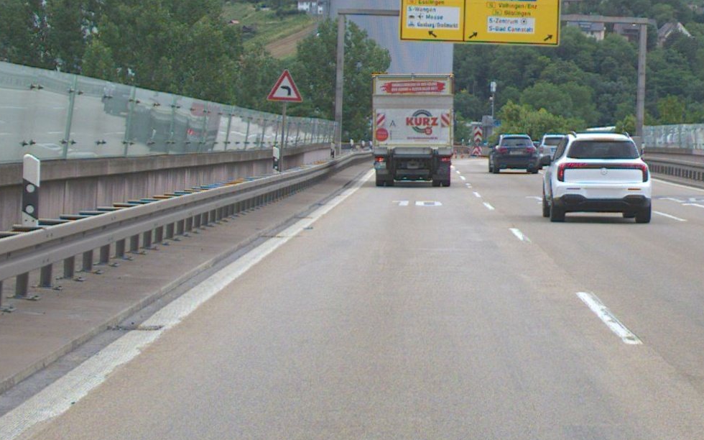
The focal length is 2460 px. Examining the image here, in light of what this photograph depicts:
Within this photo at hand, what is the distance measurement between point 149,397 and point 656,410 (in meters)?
2.97

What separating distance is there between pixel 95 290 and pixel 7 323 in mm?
3805

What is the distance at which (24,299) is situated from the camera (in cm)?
1940

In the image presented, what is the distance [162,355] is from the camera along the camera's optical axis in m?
17.4

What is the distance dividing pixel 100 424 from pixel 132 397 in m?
1.35

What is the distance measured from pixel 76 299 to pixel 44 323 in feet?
8.92

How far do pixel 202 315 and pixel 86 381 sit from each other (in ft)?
19.2

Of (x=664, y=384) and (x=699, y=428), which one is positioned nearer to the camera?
(x=699, y=428)

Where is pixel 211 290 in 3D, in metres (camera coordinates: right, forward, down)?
(-1.41, 24.79, 0.70)

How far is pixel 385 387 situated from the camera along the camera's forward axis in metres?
15.3

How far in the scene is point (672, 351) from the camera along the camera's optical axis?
59.3 ft

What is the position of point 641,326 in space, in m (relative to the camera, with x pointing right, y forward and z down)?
(2.37, 20.16, 0.87)

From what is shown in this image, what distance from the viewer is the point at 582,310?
22.5 metres

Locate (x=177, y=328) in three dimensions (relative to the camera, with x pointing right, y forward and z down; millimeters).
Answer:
(-1390, 19771, 864)

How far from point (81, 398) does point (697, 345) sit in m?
5.77

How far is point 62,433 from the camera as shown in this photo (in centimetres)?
1279

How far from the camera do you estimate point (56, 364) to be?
52.2 ft

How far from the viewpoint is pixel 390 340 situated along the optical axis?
62.1 feet

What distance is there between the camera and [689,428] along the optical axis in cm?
1316
